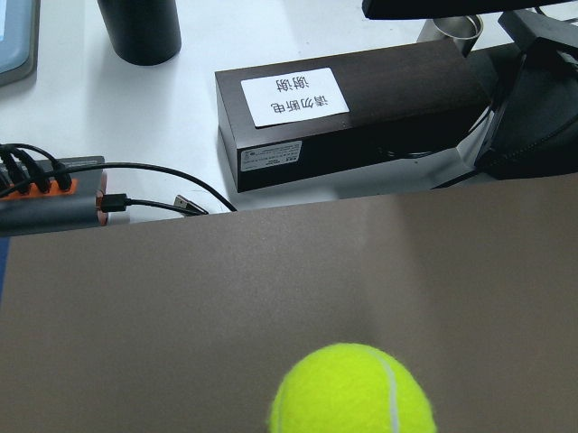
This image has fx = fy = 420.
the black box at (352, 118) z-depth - 0.34 m
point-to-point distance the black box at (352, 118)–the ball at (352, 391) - 0.24 m
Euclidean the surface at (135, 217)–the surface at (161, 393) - 0.19 m
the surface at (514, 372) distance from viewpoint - 0.23 m
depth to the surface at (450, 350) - 0.23 m
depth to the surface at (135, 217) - 0.36 m
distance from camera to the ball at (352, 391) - 0.16 m
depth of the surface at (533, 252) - 0.27 m
